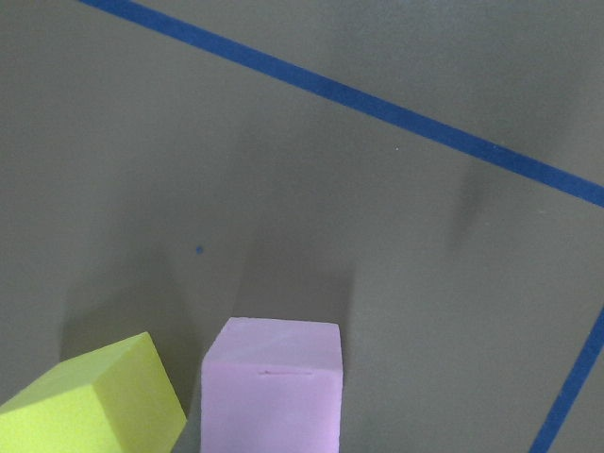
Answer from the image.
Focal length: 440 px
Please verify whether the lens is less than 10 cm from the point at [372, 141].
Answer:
No.
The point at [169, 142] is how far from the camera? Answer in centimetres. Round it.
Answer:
24
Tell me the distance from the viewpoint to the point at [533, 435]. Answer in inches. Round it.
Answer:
10
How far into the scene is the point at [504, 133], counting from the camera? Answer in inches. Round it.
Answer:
9
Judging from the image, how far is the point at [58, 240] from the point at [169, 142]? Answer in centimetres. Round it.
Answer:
9
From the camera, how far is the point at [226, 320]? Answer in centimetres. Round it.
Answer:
26
